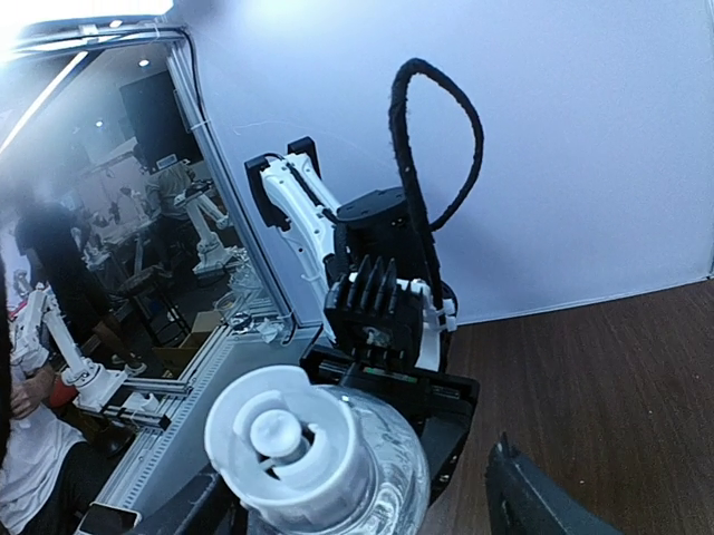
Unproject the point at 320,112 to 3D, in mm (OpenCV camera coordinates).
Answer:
(-74, -273, 636)

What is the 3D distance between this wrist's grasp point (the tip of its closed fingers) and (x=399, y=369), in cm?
10.5

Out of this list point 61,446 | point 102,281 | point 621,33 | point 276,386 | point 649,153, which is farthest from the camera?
point 102,281

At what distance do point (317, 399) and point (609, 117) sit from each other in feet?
2.258

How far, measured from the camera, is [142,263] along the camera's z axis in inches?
126.66

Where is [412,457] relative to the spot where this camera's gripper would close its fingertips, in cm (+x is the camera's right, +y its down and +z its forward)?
(1.3, 0.2, 1.0)

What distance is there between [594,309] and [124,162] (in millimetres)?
3835

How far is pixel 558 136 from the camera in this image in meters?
0.567

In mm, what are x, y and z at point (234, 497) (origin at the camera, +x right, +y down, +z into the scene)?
(-31, 57, 77)

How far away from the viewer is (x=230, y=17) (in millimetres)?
568

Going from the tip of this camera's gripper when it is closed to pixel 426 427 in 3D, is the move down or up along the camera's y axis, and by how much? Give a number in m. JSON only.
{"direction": "down", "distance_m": 0.024}

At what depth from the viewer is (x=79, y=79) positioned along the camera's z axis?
8.858 feet

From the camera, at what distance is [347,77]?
1.954ft

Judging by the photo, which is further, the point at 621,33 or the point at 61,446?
the point at 61,446

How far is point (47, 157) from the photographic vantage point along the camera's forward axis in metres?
2.446

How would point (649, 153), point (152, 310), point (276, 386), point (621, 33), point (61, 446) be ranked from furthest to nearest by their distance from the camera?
1. point (152, 310)
2. point (61, 446)
3. point (649, 153)
4. point (621, 33)
5. point (276, 386)

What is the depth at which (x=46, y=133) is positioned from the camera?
8.140 feet

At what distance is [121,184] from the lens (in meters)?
3.151

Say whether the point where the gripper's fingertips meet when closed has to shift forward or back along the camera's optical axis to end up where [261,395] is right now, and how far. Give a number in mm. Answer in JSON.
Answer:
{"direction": "back", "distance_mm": 17}

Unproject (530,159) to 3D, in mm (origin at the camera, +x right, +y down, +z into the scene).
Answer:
(293, -184, 600)

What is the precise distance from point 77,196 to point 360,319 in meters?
3.610

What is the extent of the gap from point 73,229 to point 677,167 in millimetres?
3617

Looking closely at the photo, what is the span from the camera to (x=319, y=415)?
0.239ft

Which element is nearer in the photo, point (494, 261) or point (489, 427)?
point (489, 427)

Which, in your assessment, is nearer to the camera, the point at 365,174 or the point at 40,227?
the point at 365,174

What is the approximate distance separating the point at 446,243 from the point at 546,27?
43.8 centimetres

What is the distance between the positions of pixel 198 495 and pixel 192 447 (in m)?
0.726
